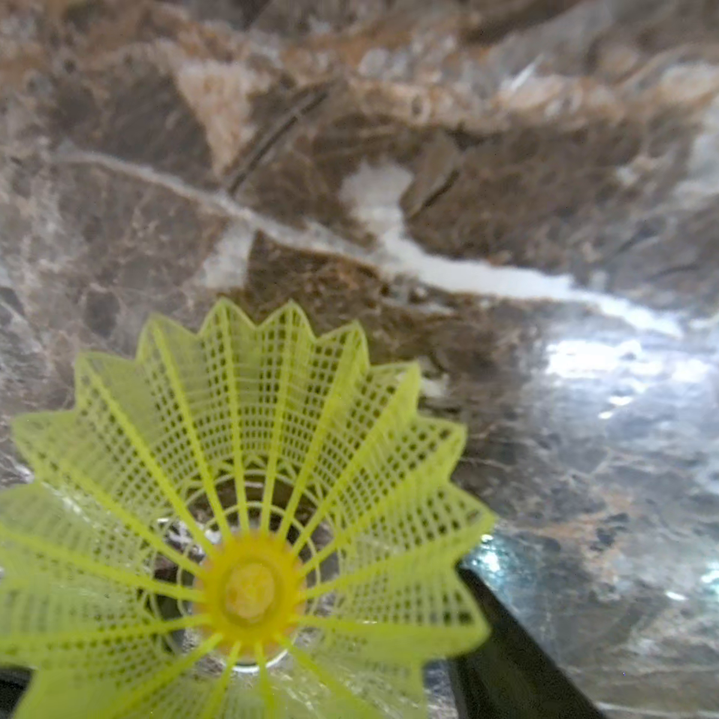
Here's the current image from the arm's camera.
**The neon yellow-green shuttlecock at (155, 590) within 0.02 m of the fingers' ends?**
no

